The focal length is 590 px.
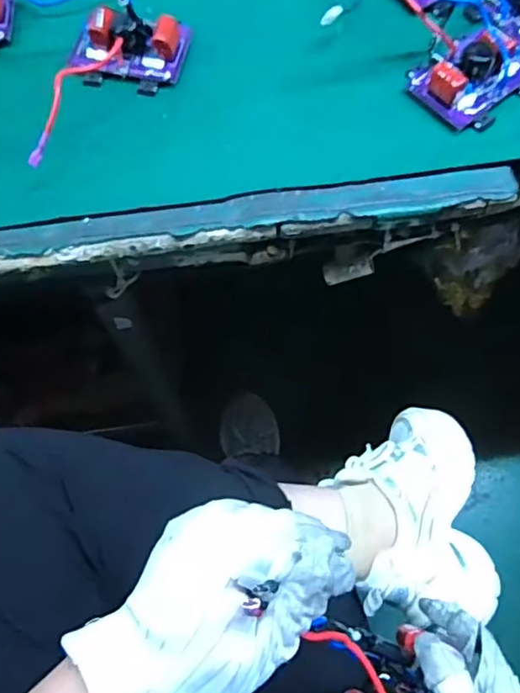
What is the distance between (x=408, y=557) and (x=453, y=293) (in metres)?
0.79

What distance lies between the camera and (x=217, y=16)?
21.39 inches

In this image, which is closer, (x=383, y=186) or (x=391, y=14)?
(x=383, y=186)

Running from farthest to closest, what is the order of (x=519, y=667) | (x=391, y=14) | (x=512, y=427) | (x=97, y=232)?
(x=512, y=427), (x=519, y=667), (x=391, y=14), (x=97, y=232)

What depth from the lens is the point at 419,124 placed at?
492mm

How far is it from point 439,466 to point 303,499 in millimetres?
164

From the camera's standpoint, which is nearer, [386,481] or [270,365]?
[386,481]

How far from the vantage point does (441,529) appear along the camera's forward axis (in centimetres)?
56.1

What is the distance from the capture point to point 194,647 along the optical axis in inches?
10.32

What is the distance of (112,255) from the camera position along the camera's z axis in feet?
1.52

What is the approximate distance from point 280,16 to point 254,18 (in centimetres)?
2.4

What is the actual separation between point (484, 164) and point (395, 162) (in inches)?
2.75

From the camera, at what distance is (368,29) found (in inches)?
20.52

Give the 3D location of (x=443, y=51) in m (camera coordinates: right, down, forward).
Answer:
(0.154, -0.246, 0.496)

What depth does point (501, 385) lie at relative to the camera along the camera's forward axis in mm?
1211

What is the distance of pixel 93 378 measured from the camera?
0.90 metres

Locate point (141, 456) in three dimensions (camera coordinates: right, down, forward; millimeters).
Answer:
(-105, 97, 520)

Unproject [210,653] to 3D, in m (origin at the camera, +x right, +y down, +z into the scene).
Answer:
(-0.022, 0.136, 0.260)

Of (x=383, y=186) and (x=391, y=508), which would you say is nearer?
(x=383, y=186)

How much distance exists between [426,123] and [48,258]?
0.33m

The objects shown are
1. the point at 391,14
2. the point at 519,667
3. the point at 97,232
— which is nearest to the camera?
the point at 97,232

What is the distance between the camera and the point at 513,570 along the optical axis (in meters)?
1.03

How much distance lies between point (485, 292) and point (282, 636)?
1054 millimetres
